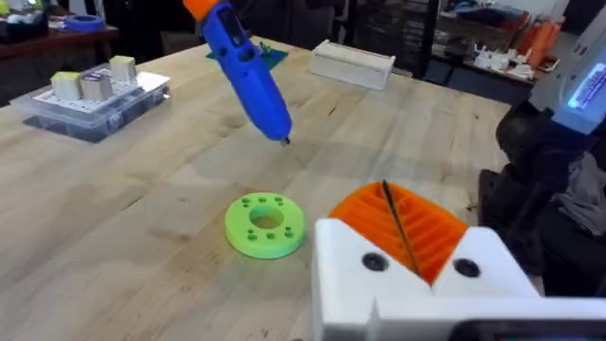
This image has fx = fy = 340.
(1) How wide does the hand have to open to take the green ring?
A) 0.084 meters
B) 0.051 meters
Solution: A
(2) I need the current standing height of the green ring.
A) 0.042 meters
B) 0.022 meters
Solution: B
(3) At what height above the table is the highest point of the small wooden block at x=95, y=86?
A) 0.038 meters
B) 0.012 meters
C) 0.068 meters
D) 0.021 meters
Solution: C
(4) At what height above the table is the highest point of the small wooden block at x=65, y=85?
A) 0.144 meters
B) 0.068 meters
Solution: B
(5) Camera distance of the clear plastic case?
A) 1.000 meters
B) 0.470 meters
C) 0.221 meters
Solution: B
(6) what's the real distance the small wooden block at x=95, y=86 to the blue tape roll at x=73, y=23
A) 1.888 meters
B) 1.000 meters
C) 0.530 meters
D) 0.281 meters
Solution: B
